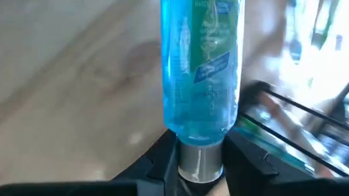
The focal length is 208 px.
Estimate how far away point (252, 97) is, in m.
0.17
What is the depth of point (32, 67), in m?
0.07
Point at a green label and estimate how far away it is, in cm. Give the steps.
Position in the image: (200, 61)
Endpoints: (191, 34), (236, 36)
Span in the image = √((236 − 191)² + (36 − 34)²) = 45 px
True span ≈ 1.5 cm
Distance from the camera = focal length × true span ÷ span in the image = 208 × 1.5 ÷ 45 = 6.9 cm
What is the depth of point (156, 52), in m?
0.10
